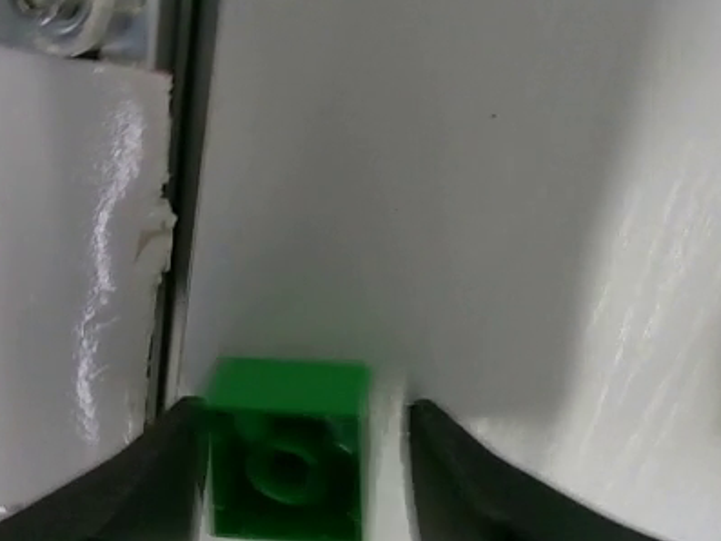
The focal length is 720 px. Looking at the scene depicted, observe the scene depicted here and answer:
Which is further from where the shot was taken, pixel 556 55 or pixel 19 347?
pixel 19 347

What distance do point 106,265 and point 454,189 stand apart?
69 millimetres

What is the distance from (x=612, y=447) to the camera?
0.15 m

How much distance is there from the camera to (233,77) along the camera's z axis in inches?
5.09

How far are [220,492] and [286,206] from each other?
5.7cm

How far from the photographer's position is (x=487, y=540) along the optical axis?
0.264 ft

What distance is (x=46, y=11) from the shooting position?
11.8 cm

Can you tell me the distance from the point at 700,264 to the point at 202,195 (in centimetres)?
9.4

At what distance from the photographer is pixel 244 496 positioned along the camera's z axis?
0.14m

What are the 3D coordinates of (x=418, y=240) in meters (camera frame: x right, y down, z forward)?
(0.011, -0.006, 0.137)

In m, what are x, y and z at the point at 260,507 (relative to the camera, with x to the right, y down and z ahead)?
(-0.020, 0.047, 0.138)

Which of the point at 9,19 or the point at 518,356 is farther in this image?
the point at 518,356

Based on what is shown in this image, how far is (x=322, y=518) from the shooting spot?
0.14 metres

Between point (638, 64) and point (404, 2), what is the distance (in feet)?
0.13

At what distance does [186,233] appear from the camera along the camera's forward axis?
0.463ft

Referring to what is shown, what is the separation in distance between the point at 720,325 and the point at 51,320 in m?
0.13

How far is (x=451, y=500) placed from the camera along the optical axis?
0.10 m

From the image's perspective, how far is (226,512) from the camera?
137mm

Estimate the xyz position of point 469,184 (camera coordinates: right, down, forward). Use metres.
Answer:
(0.020, -0.016, 0.133)

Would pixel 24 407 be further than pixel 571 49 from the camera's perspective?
Yes

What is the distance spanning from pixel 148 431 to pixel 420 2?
0.281 ft
